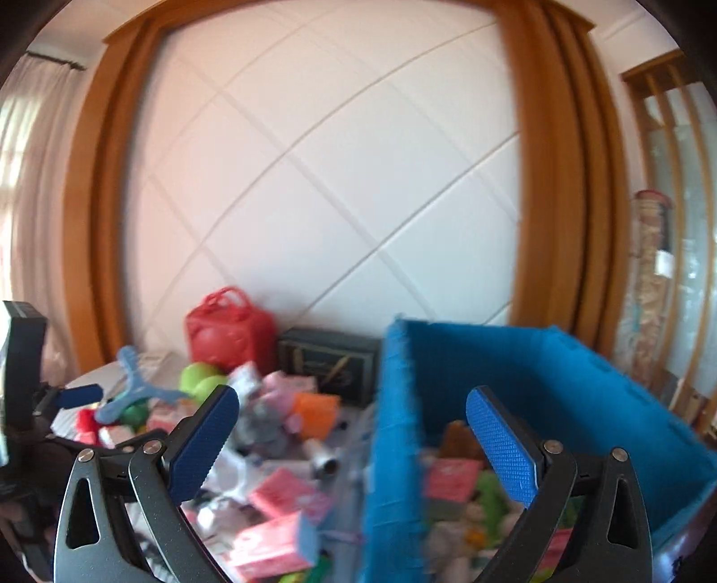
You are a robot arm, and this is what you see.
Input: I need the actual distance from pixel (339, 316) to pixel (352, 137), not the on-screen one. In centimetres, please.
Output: 55.1
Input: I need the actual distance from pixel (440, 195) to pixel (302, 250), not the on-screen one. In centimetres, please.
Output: 44.5
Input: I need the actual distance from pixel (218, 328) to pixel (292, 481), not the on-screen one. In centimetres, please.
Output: 46.5
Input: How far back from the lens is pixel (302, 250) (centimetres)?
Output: 80.7
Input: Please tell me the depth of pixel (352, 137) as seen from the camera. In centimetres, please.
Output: 71.8
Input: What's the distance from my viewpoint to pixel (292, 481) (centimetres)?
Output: 38.8
